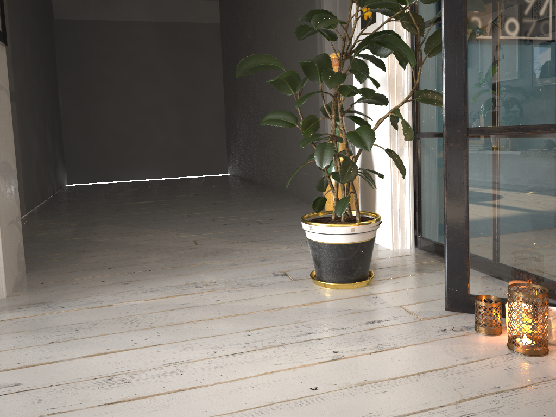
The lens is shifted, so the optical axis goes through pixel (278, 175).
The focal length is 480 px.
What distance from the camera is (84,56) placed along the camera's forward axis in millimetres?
7715

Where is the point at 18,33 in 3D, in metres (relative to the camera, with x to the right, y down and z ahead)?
(-2.65, -1.46, 4.91)

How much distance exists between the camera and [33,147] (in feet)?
17.2

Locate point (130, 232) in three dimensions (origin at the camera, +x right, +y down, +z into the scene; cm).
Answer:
(-109, 42, 356)

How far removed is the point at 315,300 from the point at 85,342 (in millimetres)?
867

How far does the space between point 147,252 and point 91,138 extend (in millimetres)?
5535

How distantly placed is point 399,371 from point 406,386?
0.09 meters

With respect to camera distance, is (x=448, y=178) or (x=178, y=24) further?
(x=178, y=24)

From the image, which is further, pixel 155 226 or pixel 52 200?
pixel 52 200

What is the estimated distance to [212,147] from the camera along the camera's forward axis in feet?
27.6

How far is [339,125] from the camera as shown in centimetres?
276

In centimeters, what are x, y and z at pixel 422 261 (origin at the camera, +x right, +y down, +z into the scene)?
(73, 44, 244)

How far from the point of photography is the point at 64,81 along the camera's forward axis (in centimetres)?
765

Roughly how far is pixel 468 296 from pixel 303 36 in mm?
1361

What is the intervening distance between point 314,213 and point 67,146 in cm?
653

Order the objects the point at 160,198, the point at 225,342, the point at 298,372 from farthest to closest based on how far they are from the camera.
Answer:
the point at 160,198
the point at 225,342
the point at 298,372

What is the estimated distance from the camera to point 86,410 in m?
1.23

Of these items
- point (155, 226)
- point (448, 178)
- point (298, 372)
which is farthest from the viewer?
point (155, 226)

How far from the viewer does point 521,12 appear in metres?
1.56

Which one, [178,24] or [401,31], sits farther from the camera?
[178,24]

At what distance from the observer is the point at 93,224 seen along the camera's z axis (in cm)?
395

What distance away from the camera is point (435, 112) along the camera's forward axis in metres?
2.49

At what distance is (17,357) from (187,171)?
6.85m
